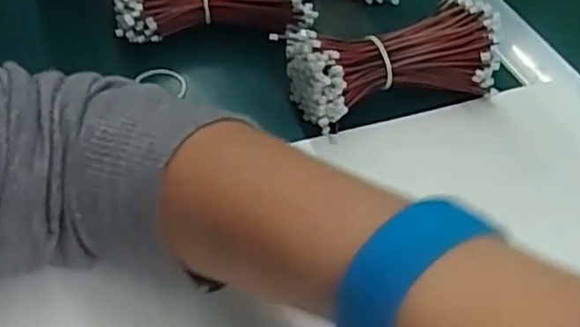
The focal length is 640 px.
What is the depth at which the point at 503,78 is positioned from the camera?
1.323 ft

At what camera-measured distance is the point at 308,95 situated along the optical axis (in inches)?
14.69

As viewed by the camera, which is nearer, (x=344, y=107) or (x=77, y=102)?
(x=77, y=102)

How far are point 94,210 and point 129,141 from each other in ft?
0.111

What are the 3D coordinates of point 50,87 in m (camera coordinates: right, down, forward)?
(-0.105, -0.033, 0.279)

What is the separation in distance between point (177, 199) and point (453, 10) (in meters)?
0.231

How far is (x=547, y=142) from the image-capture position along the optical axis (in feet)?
1.291

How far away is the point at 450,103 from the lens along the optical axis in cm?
40.0

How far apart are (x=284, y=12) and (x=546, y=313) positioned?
0.292 meters

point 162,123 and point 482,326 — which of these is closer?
point 482,326

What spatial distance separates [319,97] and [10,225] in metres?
0.177

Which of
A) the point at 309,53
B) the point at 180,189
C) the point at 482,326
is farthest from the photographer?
the point at 309,53

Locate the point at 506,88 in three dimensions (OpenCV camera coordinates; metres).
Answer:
(0.136, -0.047, 0.407)

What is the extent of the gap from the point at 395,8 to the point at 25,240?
312 mm

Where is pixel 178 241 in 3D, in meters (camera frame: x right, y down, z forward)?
(-0.042, 0.029, 0.242)

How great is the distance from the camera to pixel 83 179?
263 mm

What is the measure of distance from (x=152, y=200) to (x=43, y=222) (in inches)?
2.39

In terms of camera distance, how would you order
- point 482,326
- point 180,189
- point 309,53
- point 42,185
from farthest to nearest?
point 309,53, point 42,185, point 180,189, point 482,326

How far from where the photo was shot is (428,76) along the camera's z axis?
0.386 metres

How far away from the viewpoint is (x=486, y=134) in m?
0.395

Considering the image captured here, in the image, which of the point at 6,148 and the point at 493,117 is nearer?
the point at 6,148

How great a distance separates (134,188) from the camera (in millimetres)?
246

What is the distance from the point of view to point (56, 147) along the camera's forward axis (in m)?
0.266
